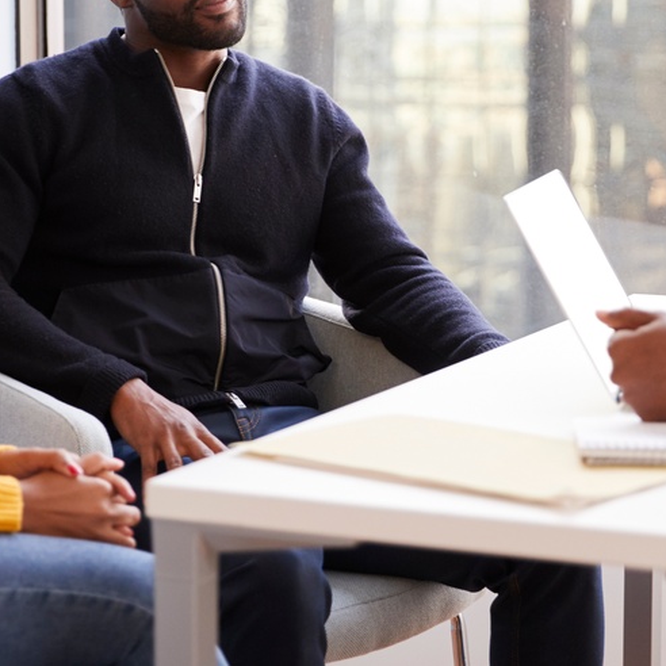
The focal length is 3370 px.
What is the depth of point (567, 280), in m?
3.200
